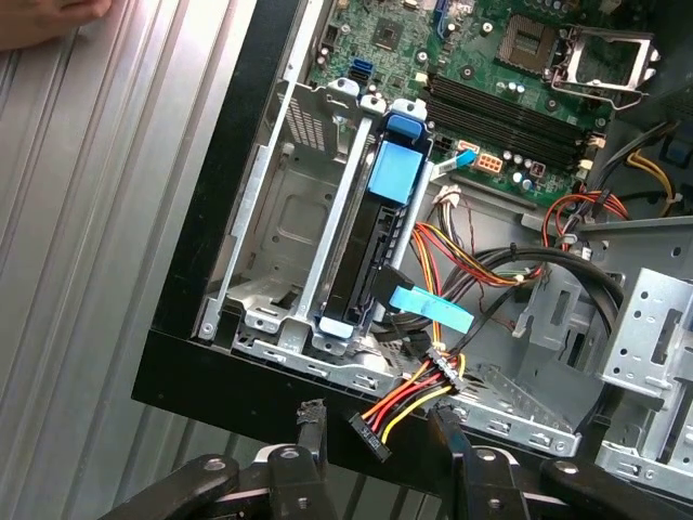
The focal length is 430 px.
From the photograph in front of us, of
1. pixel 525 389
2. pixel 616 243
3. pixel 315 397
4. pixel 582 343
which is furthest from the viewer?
pixel 582 343

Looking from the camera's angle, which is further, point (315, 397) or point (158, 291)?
point (158, 291)

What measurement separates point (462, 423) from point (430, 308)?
7.8cm

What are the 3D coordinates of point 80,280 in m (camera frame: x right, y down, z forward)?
(-0.235, 0.013, 0.376)

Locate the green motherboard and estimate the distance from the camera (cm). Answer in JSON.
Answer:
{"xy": [508, 99], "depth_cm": 36.1}

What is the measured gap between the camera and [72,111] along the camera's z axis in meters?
0.37

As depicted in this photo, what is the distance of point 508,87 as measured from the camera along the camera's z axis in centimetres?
35.5

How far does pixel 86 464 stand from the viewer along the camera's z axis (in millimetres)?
383

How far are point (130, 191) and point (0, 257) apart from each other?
127mm

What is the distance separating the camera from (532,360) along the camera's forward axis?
14.04 inches

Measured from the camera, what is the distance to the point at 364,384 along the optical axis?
0.21 m

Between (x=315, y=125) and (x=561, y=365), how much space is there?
0.25m

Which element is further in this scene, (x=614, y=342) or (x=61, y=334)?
(x=61, y=334)

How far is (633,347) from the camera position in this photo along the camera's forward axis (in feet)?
0.72

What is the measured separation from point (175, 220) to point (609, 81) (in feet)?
1.28

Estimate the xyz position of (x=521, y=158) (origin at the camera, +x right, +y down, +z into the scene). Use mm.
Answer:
(145, -88, 352)

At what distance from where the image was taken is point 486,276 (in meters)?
0.31

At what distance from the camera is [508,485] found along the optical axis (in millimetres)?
91
